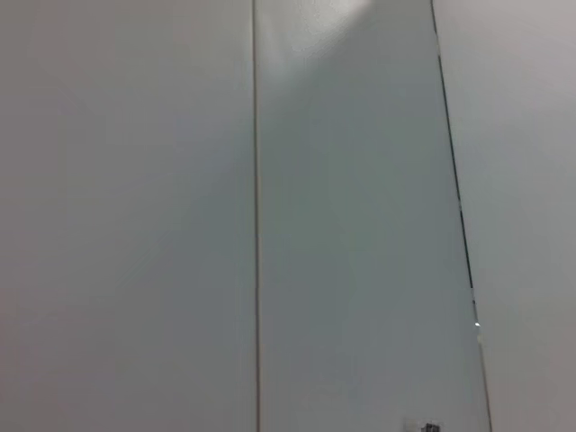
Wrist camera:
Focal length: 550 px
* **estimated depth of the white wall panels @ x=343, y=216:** 65.1cm
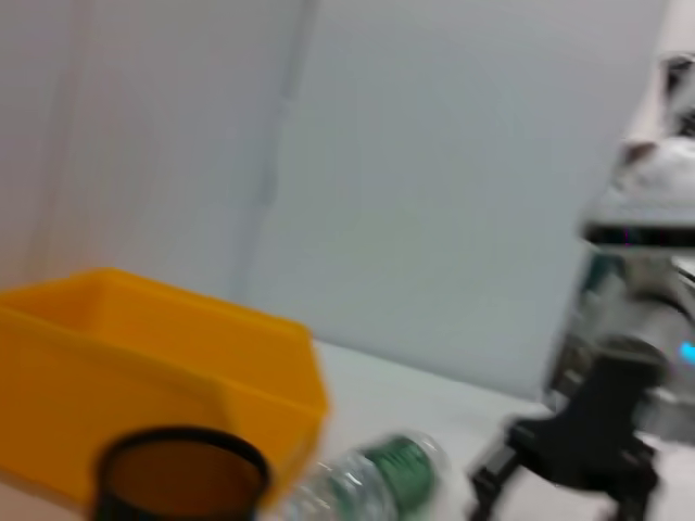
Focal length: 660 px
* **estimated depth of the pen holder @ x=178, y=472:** 35.0cm
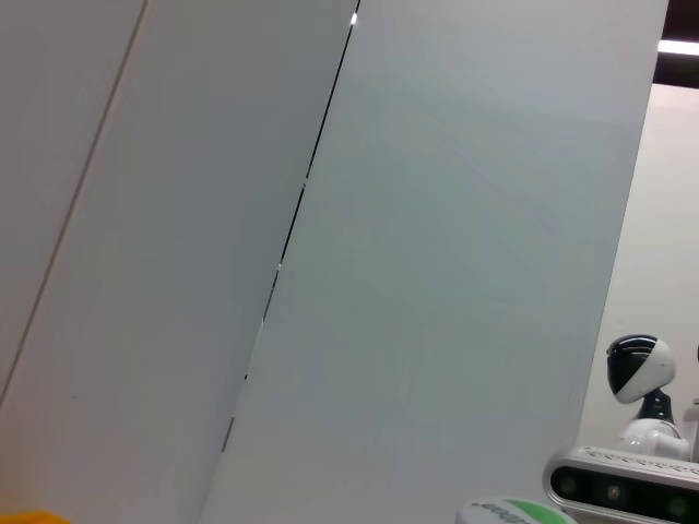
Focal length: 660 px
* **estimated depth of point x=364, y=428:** 79.6cm
